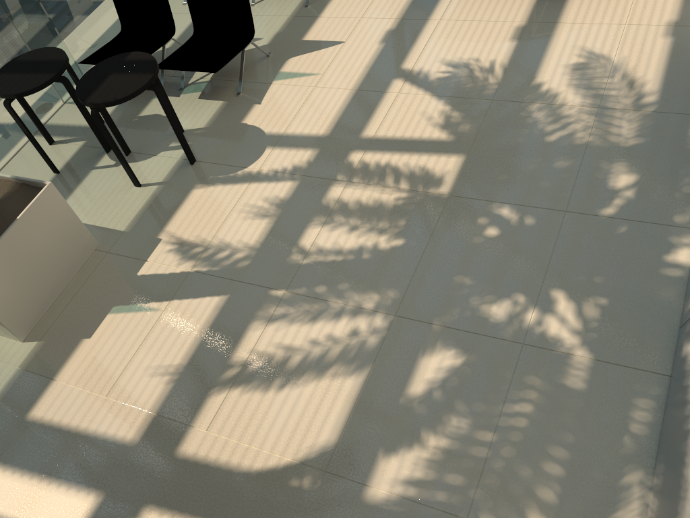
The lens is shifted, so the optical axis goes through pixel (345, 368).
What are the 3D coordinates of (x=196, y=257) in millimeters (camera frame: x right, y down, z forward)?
(-1130, -844, 4467)

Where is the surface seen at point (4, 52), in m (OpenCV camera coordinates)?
(-3.14, -2.91, 5.42)

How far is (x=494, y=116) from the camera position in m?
4.67

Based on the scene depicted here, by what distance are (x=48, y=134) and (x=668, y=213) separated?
17.8ft

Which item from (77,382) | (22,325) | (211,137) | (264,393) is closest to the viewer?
(264,393)

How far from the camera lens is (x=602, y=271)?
3.68 m

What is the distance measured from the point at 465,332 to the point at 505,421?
0.65 metres

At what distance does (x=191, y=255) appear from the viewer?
4492 mm

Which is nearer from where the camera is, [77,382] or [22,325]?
[77,382]

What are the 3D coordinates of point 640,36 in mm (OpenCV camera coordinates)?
(2444, -2740, 4859)

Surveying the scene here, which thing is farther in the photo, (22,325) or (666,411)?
(22,325)

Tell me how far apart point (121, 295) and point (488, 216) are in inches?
108

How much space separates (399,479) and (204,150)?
3.56 metres

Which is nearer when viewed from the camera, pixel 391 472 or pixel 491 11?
pixel 391 472

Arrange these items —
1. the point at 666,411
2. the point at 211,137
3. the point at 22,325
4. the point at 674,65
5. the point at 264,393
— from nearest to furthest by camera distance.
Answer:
the point at 666,411
the point at 264,393
the point at 22,325
the point at 674,65
the point at 211,137

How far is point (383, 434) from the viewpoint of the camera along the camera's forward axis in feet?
11.1

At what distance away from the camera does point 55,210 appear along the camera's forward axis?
14.2 ft

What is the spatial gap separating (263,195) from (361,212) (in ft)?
2.84

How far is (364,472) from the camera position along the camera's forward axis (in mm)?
3270

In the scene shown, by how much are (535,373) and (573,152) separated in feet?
6.34

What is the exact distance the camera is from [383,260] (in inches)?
161

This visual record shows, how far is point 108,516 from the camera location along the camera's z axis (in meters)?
3.43

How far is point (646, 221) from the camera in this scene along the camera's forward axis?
3.82m
